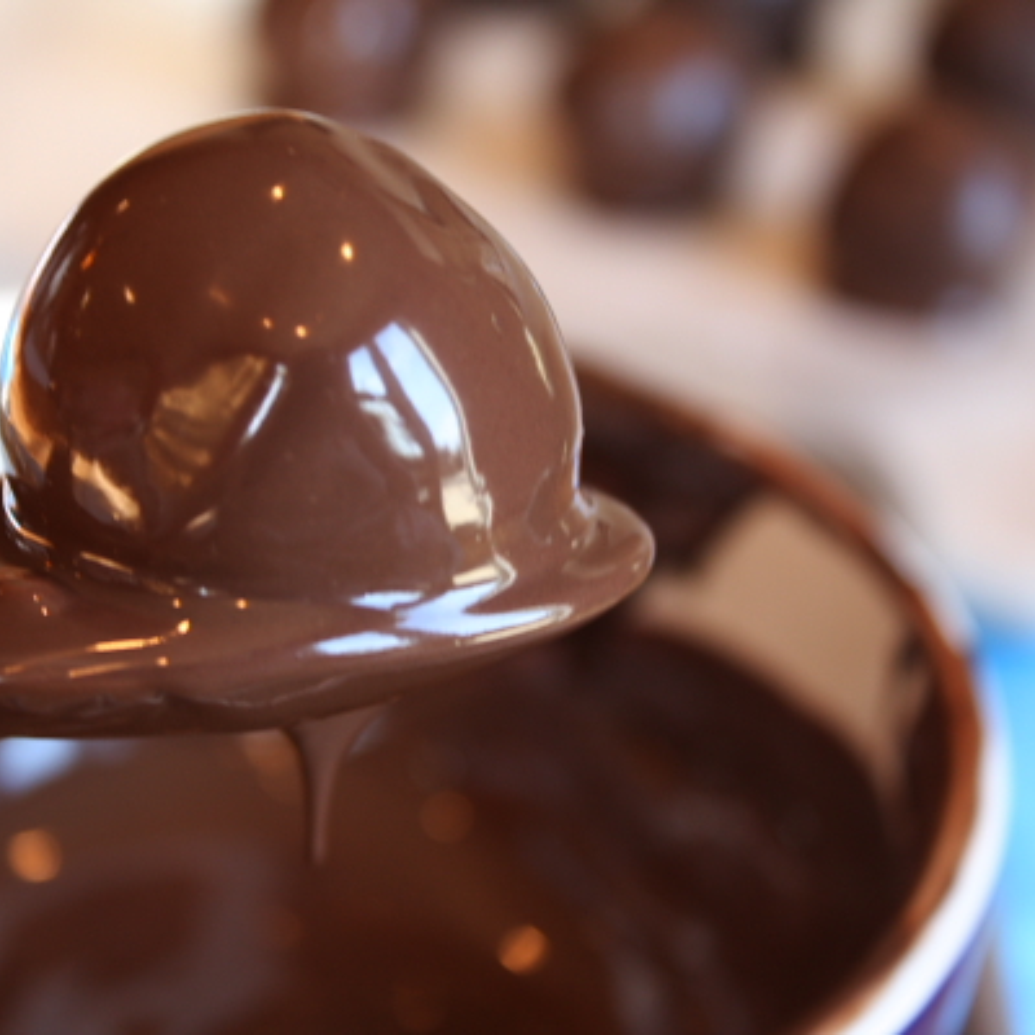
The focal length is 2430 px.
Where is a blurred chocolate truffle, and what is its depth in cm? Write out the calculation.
Location: (932, 210)
Edge pixels: (852, 296), (1005, 133)
Size in the image = sqrt((1005 - 852)^2 + (296 - 133)^2) = 224 px
Real size: about 3.2 cm
Distance = focal length * real size / size in the image = 2430 * 3.2 / 224 = 34.7 cm
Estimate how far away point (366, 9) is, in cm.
39.4
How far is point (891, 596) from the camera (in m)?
0.239
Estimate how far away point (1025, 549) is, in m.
0.324
